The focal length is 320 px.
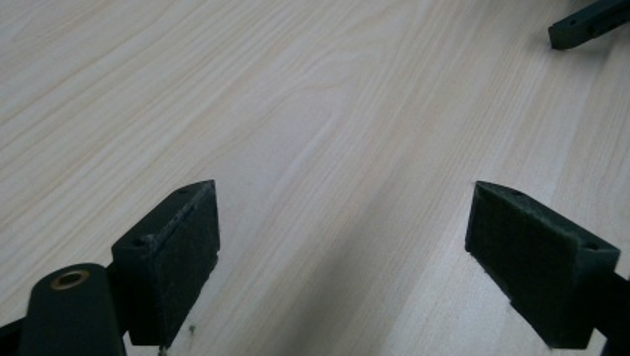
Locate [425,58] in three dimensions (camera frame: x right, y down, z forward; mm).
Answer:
(72, -77, 207)

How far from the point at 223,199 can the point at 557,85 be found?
21.6 centimetres

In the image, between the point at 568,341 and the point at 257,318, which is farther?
the point at 257,318

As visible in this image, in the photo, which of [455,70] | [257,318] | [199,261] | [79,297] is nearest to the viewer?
[79,297]

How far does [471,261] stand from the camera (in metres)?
0.152

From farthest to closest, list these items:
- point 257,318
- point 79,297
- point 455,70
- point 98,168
1. point 455,70
2. point 98,168
3. point 257,318
4. point 79,297

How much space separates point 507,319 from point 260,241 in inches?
4.58

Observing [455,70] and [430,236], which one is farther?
[455,70]

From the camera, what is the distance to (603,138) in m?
0.187

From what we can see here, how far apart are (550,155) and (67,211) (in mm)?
255

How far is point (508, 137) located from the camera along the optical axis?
184 millimetres

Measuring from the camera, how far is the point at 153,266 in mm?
63

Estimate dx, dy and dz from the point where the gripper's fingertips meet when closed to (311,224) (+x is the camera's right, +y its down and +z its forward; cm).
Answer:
(-1.2, 1.6, 4.4)

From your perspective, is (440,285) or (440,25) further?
(440,25)

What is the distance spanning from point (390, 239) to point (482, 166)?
0.068m

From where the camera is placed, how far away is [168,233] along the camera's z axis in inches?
2.70

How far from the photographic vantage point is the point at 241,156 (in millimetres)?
170

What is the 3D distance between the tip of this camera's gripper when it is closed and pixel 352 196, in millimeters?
52

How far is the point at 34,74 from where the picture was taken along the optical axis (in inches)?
7.39

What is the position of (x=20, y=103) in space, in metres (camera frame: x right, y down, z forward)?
(-0.164, -0.042, 0.179)

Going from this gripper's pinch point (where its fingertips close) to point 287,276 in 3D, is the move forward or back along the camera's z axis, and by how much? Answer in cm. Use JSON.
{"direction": "forward", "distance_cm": 3.3}

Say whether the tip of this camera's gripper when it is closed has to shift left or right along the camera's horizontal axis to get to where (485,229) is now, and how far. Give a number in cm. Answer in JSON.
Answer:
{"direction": "right", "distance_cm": 3.6}

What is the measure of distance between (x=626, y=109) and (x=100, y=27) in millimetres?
335

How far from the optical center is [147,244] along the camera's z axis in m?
0.063

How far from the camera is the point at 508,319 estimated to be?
142 millimetres

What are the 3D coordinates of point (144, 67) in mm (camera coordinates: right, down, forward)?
(-102, -66, 193)

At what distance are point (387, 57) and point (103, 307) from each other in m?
0.199
